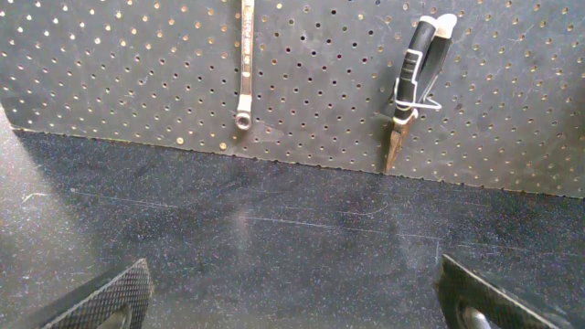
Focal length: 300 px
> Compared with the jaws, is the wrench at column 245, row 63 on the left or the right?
Left.
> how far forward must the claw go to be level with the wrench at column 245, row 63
234 millimetres.
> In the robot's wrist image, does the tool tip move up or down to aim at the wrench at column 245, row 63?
Up.
